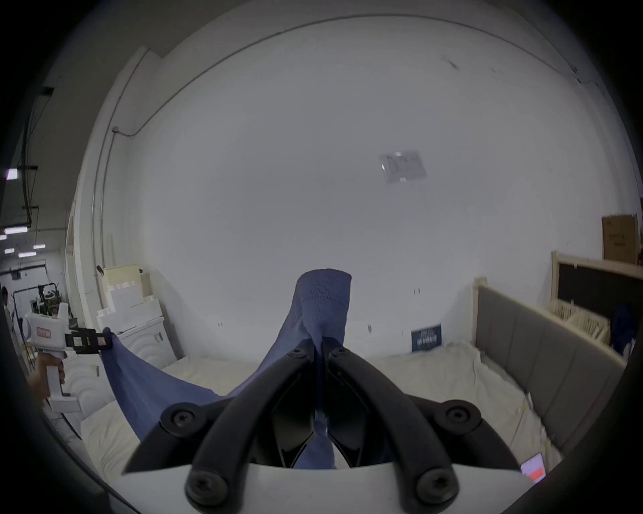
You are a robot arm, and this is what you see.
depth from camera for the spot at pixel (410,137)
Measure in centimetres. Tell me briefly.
The camera sees the spot at pixel (410,137) at a depth of 82.0 cm.
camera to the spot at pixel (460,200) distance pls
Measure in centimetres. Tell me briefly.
From where the picture was taken, the spot at pixel (460,200) is about 79.8 cm away.
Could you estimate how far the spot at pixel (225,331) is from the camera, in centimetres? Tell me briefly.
The z-distance from the camera to the spot at pixel (225,331) is 115.2 cm.
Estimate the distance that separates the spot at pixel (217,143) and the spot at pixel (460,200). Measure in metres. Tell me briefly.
Between the spot at pixel (217,143) and the spot at pixel (460,200), the distance is 1.562 m.
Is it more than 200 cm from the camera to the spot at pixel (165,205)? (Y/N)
N.
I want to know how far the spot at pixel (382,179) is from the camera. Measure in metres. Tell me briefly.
The spot at pixel (382,179) lies at roughly 0.878 m from the camera.
